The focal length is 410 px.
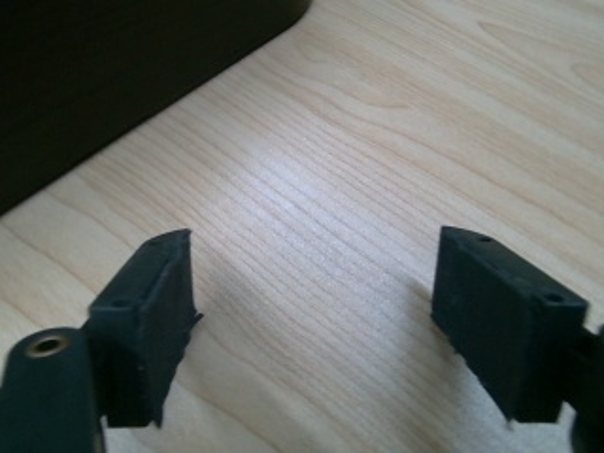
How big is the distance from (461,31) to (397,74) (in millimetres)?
39

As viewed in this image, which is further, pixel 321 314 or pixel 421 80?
pixel 421 80

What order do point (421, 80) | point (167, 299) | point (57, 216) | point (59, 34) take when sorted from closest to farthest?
point (167, 299) < point (59, 34) < point (57, 216) < point (421, 80)

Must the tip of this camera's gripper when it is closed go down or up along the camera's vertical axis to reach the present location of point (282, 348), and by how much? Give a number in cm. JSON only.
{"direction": "down", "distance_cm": 2.4}

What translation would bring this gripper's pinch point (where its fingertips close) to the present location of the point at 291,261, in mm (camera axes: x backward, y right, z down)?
(-1, -5, 3)

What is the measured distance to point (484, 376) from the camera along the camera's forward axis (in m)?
0.075

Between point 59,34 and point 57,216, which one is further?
point 57,216

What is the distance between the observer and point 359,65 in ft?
0.516

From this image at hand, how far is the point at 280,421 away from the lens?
0.304ft

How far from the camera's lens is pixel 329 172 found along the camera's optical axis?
5.13 inches

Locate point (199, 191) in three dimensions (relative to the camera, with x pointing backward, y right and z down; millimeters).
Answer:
(-126, -32, -11)

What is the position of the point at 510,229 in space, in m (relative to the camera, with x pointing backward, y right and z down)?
(-0.121, 0.060, 0.001)

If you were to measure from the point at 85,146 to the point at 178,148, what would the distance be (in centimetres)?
2.9

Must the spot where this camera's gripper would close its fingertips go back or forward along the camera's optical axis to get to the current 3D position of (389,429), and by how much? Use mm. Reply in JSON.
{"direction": "back", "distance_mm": 20}

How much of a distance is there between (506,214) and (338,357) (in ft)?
0.217

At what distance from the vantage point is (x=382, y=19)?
0.566 feet

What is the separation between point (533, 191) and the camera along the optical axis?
12.8cm

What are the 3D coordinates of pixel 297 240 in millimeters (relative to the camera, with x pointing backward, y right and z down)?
(-117, -2, 4)

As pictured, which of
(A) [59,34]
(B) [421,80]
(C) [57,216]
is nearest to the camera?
(A) [59,34]

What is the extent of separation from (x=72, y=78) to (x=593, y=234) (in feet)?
0.499

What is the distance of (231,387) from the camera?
0.096 meters

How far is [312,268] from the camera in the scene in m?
0.113

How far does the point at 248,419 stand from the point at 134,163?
0.283ft

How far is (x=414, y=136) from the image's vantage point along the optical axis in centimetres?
13.8

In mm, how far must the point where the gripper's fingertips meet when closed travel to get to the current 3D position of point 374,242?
19

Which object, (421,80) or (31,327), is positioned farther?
(421,80)

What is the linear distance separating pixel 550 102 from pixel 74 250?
164 millimetres
